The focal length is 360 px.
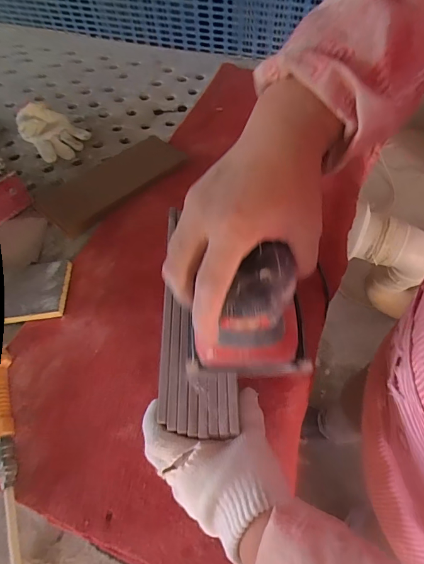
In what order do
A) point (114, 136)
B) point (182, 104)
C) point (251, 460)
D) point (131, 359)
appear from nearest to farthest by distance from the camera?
point (251, 460)
point (131, 359)
point (114, 136)
point (182, 104)

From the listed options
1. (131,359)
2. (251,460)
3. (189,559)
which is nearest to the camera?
(251,460)

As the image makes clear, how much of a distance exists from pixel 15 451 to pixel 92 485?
0.101 m

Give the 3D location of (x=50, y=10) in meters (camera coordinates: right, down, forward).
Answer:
(-0.467, -0.788, 1.034)

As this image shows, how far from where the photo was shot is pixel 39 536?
377 mm

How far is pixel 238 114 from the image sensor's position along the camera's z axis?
777mm

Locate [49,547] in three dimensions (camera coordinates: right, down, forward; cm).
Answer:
(-17.0, 27.7, 37.2)

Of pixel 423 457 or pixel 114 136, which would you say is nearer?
pixel 423 457

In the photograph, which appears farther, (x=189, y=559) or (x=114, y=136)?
(x=114, y=136)

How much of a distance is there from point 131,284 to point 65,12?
0.955 m

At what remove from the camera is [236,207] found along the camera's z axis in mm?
223

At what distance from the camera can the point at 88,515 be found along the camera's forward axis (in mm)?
377

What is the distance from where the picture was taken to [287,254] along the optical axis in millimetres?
255

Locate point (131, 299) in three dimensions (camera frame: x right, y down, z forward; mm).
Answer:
(-123, 27, 543)

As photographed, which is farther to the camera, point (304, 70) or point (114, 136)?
point (114, 136)

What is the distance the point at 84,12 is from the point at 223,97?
562mm

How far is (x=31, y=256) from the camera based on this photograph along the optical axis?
1.945 ft

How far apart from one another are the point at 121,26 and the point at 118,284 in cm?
85.8

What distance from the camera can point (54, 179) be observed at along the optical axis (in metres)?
0.709

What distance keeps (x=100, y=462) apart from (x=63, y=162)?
590 mm

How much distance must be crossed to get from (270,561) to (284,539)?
17 mm

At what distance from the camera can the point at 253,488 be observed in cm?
28.1

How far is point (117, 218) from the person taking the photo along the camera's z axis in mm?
616
